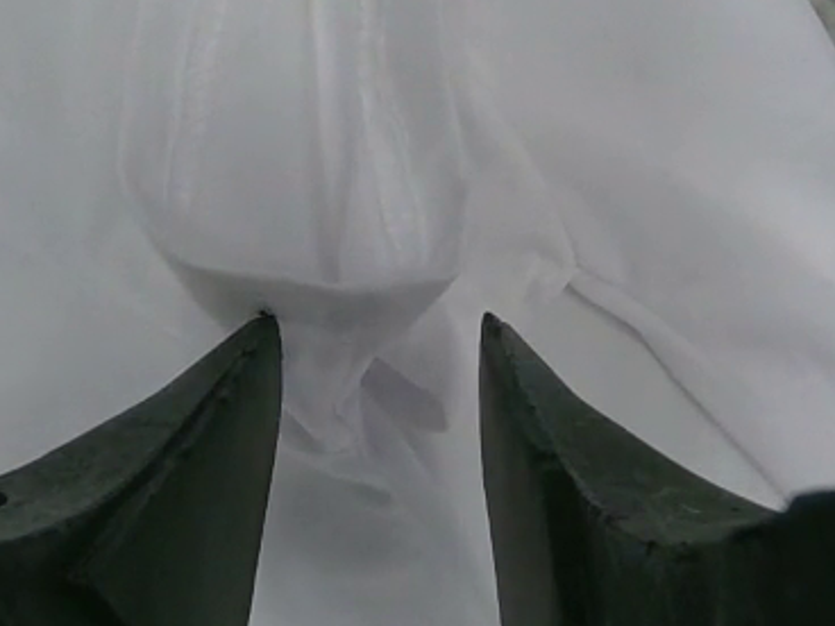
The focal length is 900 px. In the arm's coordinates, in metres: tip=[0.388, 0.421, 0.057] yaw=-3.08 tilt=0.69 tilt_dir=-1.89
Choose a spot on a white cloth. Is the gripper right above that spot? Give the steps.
White cloth: at (110, 23)
Where the gripper would land: (345, 297)
Gap right in the image ≈ -0.039 m
Gap up in the image ≈ 0.051 m
Image right, in the arm's axes = (cos(yaw), sin(yaw)) = (cos(-3.08), sin(-3.08)) = (-0.998, -0.062)
Image up, in the arm's axes = (-sin(yaw), cos(yaw)) = (0.062, -0.998)
Move = gap right · image right + gap up · image up = -0.039 · (-0.998, -0.062) + 0.051 · (0.062, -0.998) = (0.042, -0.048) m
New position = tip + move = (0.388, 0.421) + (0.042, -0.048) = (0.430, 0.373) m
Distance to move = √(0.042² + (-0.048)²) = 0.064 m
Lined up (within 0.02 m)? 0.064 ≥ 0.02, so no
